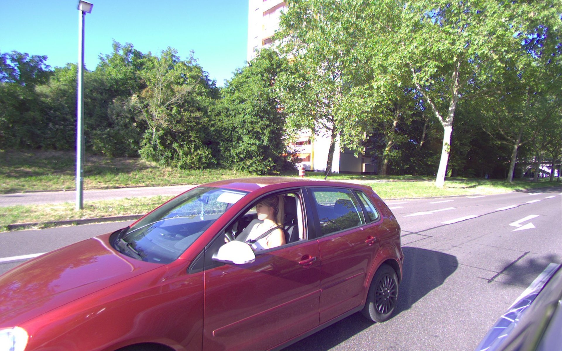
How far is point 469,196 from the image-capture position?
1847 cm

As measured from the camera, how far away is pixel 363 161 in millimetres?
49579

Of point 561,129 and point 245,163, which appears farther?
point 561,129

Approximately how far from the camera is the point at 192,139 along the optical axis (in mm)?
21172

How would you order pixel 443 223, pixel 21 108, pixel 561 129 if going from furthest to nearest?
pixel 561 129 > pixel 21 108 > pixel 443 223

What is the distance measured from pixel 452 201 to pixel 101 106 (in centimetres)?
2325

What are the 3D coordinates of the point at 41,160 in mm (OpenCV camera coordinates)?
(-13288, -644, 16360)

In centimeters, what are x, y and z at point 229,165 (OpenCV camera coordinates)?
(-360, -46, 2182)

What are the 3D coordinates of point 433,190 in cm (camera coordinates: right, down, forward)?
(1059, 119, 1969)

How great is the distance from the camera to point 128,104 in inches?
787

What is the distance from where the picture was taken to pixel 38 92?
66.6 feet

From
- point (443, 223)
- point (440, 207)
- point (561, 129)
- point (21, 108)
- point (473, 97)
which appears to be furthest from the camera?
point (561, 129)

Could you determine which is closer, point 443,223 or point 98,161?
point 443,223

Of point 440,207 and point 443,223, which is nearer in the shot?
point 443,223

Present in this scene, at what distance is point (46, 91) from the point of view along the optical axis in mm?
20654

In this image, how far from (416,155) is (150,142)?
110ft

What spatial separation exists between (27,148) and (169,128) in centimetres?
805

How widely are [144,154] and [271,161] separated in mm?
9173

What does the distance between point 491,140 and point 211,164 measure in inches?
1851

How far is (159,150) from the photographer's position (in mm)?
19510

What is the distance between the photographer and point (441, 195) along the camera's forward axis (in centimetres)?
1870

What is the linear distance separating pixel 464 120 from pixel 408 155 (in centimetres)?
2056

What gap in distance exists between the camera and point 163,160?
748 inches
